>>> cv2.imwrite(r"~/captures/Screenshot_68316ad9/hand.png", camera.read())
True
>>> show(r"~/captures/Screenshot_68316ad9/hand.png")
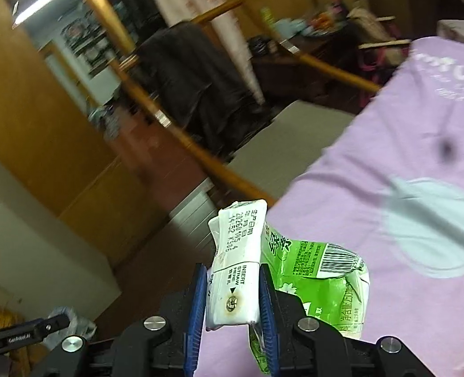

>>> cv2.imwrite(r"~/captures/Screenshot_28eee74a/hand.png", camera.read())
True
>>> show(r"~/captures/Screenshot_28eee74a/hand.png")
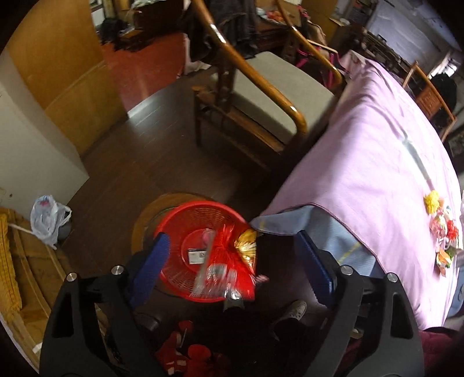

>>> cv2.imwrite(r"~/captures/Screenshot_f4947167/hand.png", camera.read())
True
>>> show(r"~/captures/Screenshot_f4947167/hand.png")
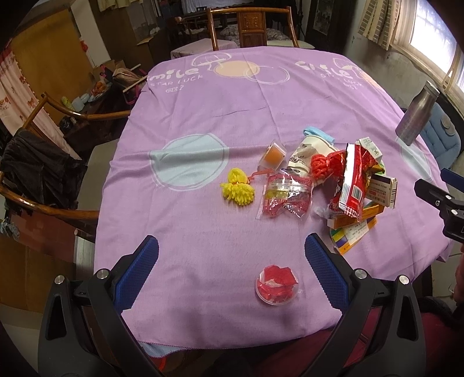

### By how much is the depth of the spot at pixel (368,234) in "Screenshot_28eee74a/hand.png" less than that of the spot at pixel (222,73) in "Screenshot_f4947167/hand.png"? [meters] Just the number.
0.335

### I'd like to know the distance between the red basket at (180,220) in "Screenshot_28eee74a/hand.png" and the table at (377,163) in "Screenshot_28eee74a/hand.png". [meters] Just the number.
0.426

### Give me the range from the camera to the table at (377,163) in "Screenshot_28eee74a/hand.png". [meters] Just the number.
0.237

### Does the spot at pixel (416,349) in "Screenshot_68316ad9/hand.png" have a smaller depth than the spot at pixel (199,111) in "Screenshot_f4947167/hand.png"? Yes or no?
Yes

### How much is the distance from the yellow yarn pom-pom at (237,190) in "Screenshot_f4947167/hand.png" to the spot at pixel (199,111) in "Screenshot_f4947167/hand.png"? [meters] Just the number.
0.249

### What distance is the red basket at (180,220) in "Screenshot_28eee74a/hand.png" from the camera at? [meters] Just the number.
0.395

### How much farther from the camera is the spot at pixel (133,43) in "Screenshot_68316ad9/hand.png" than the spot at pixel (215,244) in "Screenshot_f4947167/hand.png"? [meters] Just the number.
2.763

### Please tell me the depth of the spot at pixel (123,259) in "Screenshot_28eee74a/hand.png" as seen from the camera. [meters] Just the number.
0.770

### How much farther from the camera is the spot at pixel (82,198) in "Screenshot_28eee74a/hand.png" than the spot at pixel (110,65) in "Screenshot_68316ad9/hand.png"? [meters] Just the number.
0.167

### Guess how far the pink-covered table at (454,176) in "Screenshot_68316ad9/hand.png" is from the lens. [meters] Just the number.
0.286

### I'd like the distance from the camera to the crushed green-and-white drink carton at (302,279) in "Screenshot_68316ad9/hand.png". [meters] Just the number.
0.142

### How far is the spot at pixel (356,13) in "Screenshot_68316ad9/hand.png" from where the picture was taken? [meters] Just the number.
1.261

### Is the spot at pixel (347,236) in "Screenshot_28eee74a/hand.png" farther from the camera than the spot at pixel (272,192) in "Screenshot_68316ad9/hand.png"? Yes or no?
No

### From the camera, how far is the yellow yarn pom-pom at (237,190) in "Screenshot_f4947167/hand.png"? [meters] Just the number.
0.271

